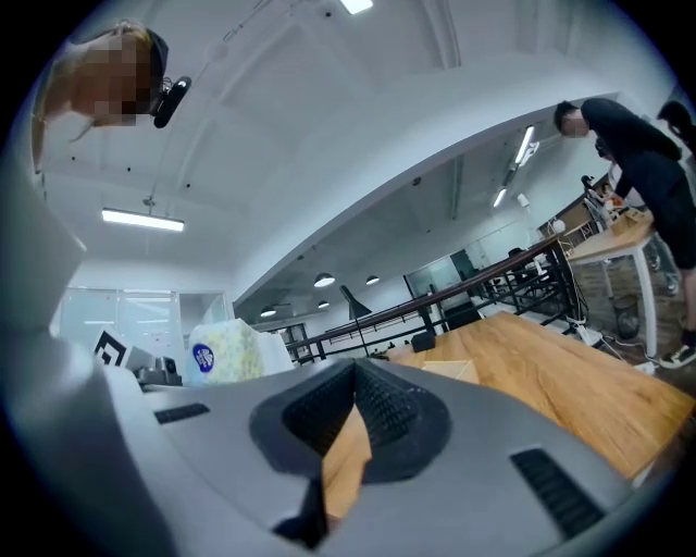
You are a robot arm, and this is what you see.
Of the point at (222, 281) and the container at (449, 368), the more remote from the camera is the point at (222, 281).
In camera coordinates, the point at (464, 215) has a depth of 558cm.
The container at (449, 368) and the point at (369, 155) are 206cm apart.
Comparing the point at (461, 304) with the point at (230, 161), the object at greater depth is the point at (461, 304).
